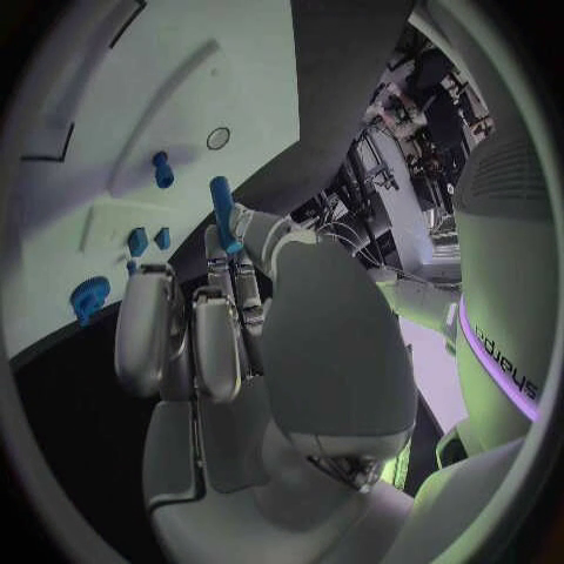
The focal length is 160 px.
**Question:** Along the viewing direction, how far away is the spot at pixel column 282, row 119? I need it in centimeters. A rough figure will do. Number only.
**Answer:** 14

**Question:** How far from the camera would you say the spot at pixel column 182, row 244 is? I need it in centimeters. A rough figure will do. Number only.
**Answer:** 25

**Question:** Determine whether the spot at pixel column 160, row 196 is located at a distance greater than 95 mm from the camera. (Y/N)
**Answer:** Y

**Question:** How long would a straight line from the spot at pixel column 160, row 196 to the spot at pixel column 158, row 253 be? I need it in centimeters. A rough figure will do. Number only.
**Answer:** 12

